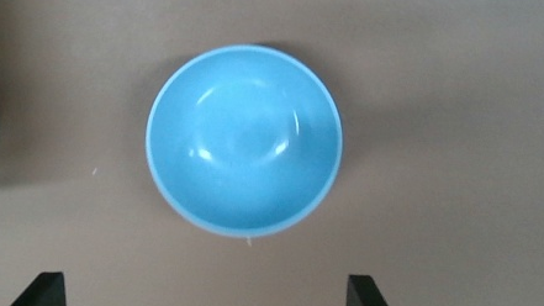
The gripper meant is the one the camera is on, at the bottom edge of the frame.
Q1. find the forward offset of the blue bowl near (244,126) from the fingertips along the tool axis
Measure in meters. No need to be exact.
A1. It's 0.20 meters.

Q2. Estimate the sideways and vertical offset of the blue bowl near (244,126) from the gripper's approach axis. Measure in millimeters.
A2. The gripper should go 17 millimeters to the right and 42 millimeters up.

